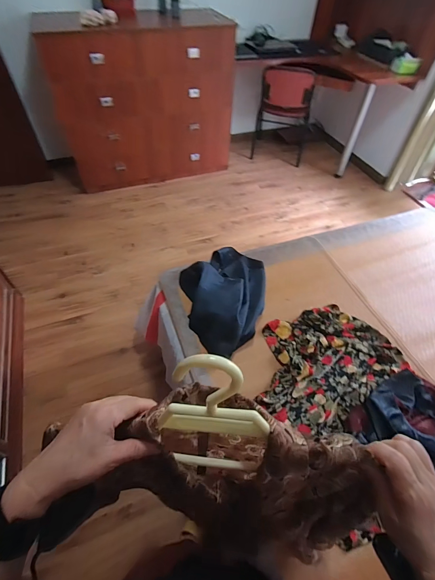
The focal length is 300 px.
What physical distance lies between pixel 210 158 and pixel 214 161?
0.058 meters

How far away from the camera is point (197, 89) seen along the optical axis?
2010mm

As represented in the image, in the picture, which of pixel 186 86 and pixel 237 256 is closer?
pixel 237 256

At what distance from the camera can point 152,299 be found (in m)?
1.227

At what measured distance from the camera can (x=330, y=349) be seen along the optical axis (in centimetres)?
102.9

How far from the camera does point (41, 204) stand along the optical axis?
233.2 cm

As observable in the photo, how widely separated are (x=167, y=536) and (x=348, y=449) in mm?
1148

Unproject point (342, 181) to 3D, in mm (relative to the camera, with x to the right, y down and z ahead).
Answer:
(1050, -910, 2527)

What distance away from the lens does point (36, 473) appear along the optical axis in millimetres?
288

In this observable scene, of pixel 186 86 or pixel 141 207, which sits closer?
pixel 186 86

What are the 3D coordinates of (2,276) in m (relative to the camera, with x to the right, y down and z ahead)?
(-1.069, -0.065, 1.494)

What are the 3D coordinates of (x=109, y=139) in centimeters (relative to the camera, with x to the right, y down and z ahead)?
(-73.6, -102.6, 205.0)

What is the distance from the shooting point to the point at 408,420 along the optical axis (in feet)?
2.910

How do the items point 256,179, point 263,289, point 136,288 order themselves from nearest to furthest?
point 263,289 → point 136,288 → point 256,179

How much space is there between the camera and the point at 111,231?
2109mm

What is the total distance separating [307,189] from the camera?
245.3 centimetres

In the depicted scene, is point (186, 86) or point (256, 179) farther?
point (256, 179)

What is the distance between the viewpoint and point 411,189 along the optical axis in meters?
2.357

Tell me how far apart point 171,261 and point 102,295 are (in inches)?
18.37

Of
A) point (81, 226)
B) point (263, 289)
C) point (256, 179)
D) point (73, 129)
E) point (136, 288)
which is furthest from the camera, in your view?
point (256, 179)

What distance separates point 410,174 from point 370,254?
1.524 m

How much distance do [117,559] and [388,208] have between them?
2608 millimetres

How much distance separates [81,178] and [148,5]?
1194 mm
